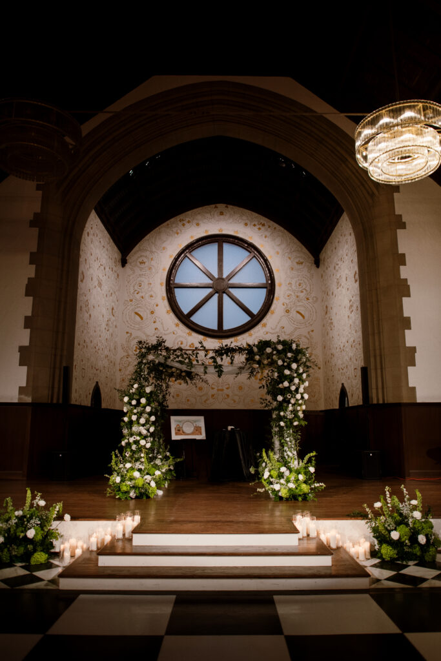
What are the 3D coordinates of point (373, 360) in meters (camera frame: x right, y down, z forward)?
(2.24, 0.44, 6.57)

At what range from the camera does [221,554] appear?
298 cm

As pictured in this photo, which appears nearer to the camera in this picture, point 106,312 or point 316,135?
point 316,135

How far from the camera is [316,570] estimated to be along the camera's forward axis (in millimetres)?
2832

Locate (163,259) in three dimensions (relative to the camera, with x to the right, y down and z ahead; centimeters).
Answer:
(-133, -164, 1042)

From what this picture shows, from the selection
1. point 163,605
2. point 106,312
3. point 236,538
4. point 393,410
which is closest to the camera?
point 163,605

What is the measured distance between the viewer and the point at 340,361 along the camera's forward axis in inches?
344

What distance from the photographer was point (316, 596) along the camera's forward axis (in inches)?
102

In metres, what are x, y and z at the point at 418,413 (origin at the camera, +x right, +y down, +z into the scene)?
(2.71, 1.14, 6.15)

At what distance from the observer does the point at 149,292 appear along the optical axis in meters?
10.3

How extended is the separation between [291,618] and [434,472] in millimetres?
4537

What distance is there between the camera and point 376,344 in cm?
658

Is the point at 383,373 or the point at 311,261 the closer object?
the point at 383,373

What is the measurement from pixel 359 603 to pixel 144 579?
1252mm

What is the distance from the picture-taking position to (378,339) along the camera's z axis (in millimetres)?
6578

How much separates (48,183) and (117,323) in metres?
3.80

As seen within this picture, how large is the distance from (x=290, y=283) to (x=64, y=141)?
692 cm

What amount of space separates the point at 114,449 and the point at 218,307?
380 centimetres

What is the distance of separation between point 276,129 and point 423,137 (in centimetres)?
438

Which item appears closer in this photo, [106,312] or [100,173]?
[100,173]

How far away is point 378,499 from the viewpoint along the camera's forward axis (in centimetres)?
449

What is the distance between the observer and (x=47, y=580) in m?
2.84

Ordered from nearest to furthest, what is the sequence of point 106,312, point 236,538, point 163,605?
1. point 163,605
2. point 236,538
3. point 106,312
